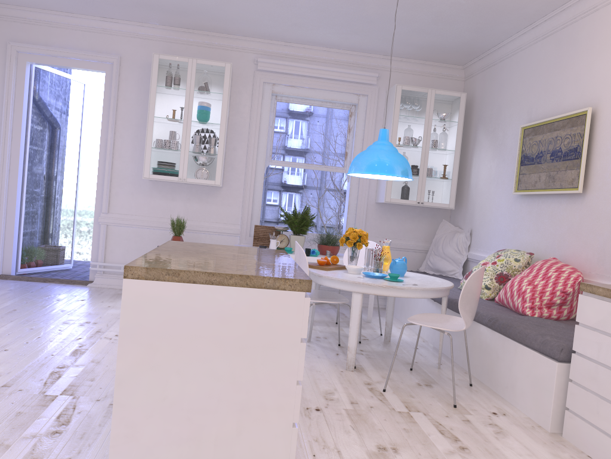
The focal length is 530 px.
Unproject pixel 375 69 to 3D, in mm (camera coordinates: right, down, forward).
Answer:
(820, -1868, 6193)

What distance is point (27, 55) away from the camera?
5.76m

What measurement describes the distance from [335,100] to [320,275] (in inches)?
119

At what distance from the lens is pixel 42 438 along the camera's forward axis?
229 centimetres

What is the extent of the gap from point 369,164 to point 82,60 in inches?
143

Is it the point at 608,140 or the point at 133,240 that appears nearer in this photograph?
the point at 608,140

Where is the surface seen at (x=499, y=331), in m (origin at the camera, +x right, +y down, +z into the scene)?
(1.29, 0.68, 3.52)

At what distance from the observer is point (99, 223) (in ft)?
19.3

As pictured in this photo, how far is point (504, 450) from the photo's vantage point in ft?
8.56

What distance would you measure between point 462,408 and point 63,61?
5333mm

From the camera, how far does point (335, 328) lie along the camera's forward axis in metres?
4.96

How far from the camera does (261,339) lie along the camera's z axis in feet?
6.18

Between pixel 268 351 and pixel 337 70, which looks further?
pixel 337 70

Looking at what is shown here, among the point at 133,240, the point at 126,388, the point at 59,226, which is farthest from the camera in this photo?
the point at 59,226

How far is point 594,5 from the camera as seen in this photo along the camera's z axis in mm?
4000

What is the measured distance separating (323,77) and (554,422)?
14.5ft

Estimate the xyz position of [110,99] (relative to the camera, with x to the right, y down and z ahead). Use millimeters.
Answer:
(-2176, -1445, 5892)

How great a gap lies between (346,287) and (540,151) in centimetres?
215

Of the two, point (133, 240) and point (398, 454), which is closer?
point (398, 454)

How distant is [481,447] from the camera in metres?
2.62

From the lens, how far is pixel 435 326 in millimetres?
3335

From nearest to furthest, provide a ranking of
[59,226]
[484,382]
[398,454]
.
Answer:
1. [398,454]
2. [484,382]
3. [59,226]

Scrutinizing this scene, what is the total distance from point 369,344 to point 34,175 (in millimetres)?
4359
